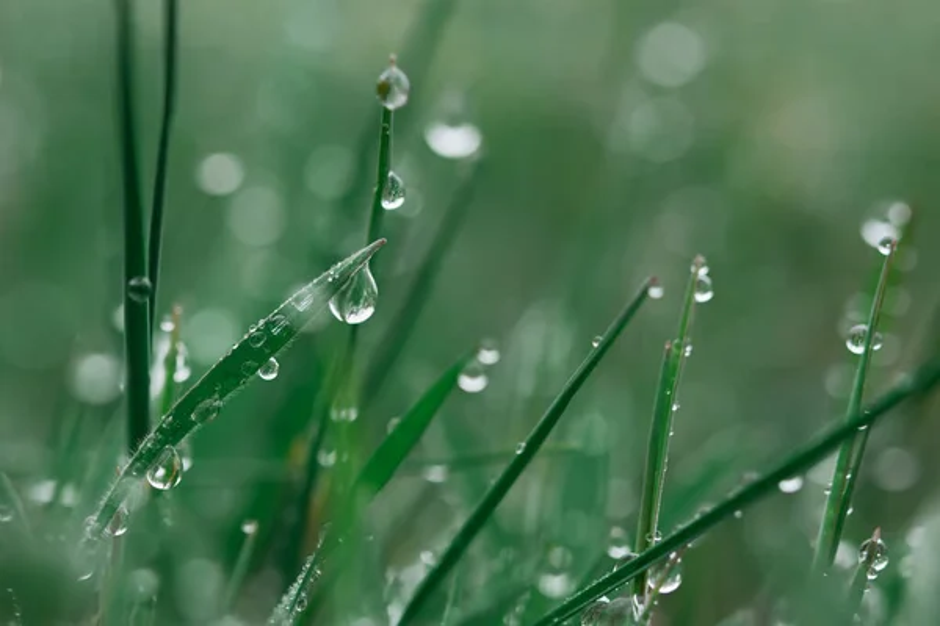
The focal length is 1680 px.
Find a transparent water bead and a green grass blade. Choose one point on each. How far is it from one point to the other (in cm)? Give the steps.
Transparent water bead: at (356, 299), depth ≈ 11.5 cm
Green grass blade: at (665, 426), depth ≈ 10.9 cm
Difference in the image plane ≈ 2.2 cm
Depth difference = 11.5 - 10.9 = 0.6 cm
Straight-line distance = √(difference in the image plane² + depth difference²) = √(2.2² + 0.6²) = 2.3 cm
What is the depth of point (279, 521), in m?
0.130
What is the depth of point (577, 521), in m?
0.136
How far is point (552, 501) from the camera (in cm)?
14.1
